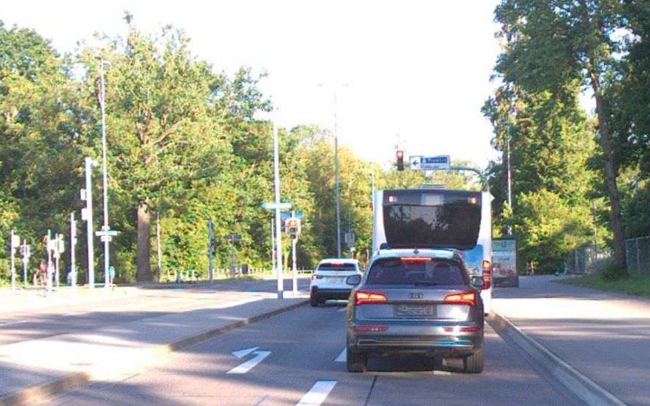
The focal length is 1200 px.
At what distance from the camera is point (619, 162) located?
64932 millimetres

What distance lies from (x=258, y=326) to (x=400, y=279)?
1214 centimetres

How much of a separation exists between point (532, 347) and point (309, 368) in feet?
15.0

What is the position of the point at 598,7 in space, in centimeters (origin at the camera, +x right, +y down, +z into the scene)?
(1177, -804, 5101)

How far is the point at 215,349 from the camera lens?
20543mm

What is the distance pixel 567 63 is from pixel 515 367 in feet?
124

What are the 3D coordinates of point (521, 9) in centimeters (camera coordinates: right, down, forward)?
(905, -850, 5483)

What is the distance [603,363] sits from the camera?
15.2 meters

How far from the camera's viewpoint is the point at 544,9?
54.1m

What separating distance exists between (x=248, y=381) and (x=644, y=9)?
40.1m

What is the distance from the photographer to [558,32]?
177 ft

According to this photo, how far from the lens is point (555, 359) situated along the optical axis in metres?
16.8

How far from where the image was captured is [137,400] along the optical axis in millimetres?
13231

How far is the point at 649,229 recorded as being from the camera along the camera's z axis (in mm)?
64738

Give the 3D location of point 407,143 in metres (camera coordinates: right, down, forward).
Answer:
(3.52, -2.39, 50.74)

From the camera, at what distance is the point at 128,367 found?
17061mm
